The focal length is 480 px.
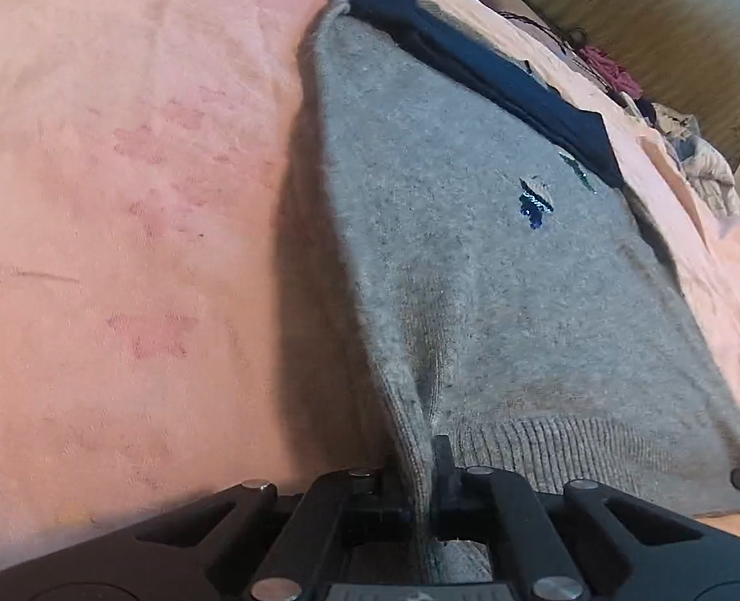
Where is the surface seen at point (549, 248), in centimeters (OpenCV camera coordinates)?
(10.7, -3.2, 27.5)

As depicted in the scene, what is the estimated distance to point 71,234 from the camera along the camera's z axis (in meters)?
0.12

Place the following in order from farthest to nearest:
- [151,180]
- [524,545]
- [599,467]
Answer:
[599,467]
[151,180]
[524,545]

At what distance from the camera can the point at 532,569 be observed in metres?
0.06

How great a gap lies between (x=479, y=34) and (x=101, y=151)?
47.5 cm

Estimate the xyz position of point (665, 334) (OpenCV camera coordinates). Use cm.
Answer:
(22.6, 2.4, 31.8)

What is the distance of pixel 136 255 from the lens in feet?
0.44

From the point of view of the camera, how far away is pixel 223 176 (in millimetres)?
169

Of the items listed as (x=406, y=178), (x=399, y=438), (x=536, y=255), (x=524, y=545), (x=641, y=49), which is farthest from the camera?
(x=641, y=49)

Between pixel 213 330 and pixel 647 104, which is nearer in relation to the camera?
pixel 213 330

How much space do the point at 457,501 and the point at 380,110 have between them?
0.22 m

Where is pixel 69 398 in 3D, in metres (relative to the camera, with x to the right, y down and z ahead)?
(-0.076, 0.023, 0.102)

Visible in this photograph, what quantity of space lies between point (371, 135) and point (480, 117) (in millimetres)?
142

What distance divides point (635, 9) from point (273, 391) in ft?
5.99

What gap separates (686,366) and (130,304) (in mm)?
365

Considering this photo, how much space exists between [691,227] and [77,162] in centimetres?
79.0

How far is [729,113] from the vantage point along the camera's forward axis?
1565 millimetres

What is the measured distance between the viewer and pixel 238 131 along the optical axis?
186mm

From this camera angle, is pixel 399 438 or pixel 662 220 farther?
pixel 662 220

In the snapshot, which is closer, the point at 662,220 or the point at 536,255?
the point at 536,255

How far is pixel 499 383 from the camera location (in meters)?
0.18

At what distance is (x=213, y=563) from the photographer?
64 millimetres

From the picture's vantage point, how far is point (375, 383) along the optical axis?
132 millimetres
